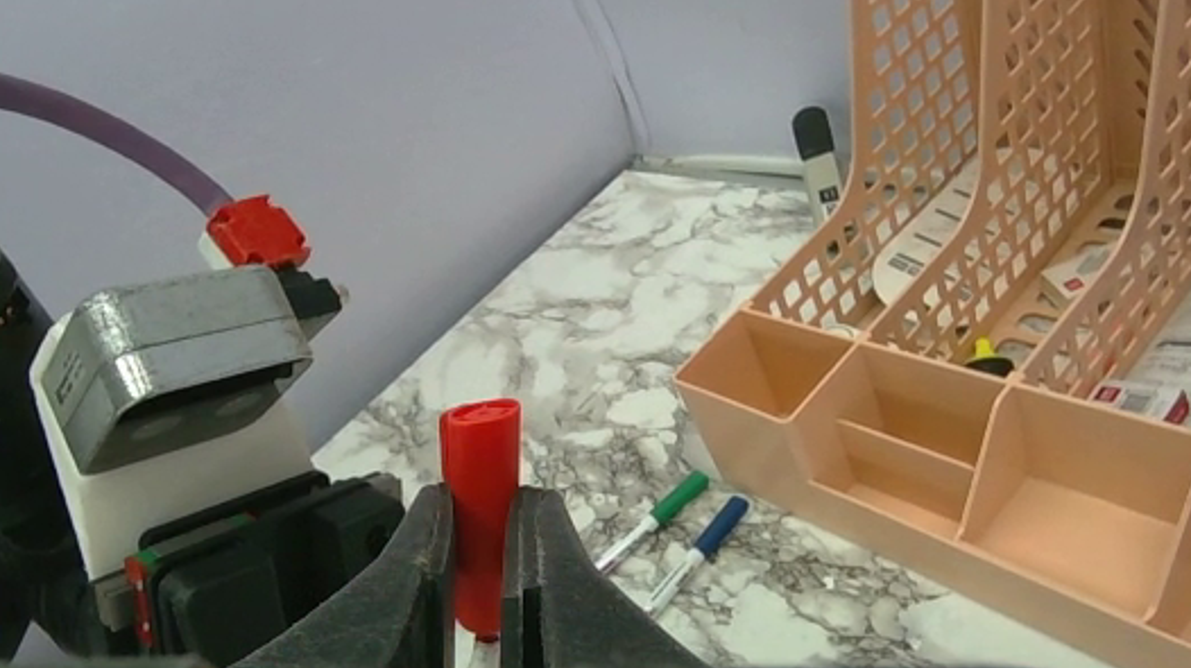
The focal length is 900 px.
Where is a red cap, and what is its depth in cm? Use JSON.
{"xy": [478, 433], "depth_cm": 13.5}
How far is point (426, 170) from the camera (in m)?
0.81
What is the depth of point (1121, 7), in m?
0.49
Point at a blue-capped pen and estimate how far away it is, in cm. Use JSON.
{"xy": [725, 519], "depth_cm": 51.5}
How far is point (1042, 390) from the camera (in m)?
0.38
